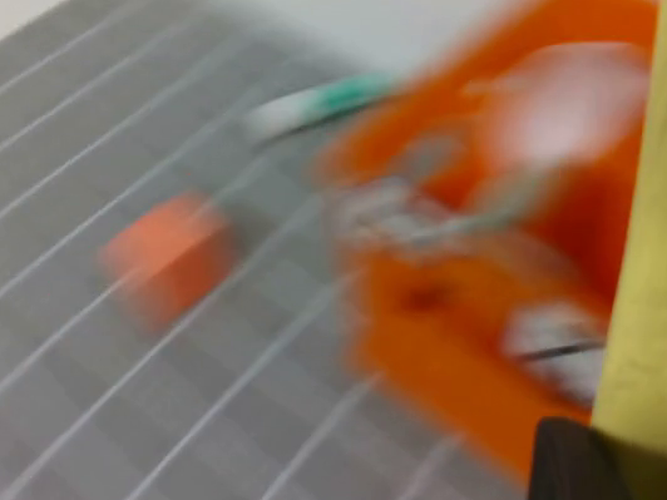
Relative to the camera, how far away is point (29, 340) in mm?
405

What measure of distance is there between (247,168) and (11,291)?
15.0 cm

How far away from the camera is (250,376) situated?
37.6 centimetres

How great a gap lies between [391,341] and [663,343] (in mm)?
240

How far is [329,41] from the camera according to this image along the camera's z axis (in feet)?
1.76

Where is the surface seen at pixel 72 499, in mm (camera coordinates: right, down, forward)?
(-118, 113, 347)

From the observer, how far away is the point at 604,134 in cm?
27.3

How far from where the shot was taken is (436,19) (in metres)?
0.45

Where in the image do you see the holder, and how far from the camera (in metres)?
(451, 332), 0.308 metres

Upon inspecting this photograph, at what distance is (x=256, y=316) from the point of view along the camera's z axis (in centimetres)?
39.8

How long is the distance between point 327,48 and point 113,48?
6.15 inches

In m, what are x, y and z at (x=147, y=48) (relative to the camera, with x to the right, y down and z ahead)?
(-0.133, -0.144, 0.554)

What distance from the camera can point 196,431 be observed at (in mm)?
361

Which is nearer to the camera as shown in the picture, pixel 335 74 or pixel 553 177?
pixel 553 177

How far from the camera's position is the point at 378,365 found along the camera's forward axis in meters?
0.37

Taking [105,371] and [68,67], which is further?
[68,67]

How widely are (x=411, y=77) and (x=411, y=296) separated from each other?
0.23 m

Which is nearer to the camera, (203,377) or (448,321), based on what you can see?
(448,321)
